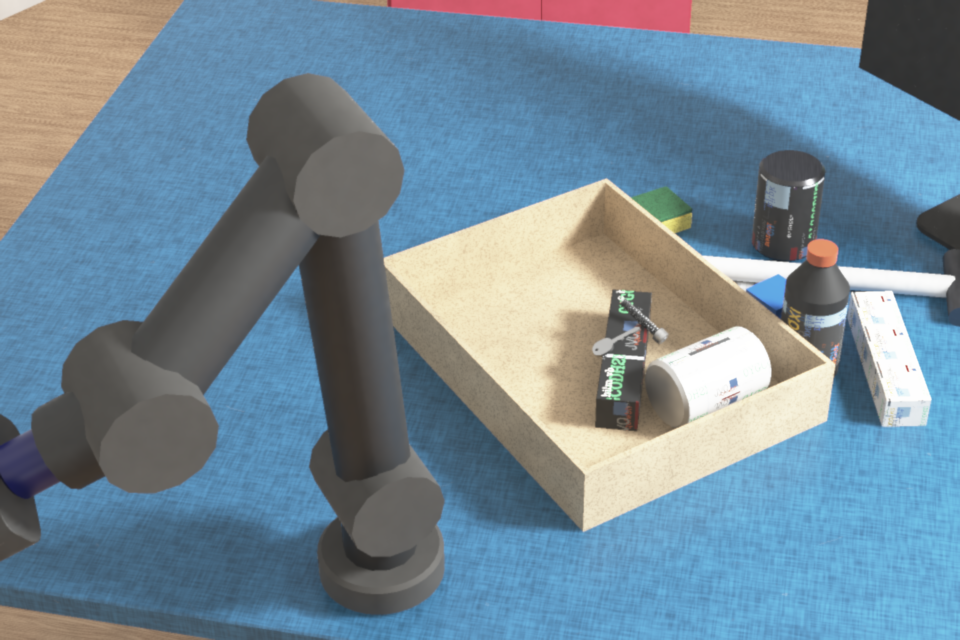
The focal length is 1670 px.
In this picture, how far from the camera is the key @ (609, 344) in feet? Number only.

5.7

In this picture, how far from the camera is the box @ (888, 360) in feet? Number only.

5.7

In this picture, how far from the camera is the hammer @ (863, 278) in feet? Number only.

6.1

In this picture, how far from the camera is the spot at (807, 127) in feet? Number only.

7.1

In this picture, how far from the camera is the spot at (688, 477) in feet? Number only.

5.3

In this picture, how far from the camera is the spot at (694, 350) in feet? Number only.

5.5

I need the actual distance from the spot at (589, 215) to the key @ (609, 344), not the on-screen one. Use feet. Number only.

0.8

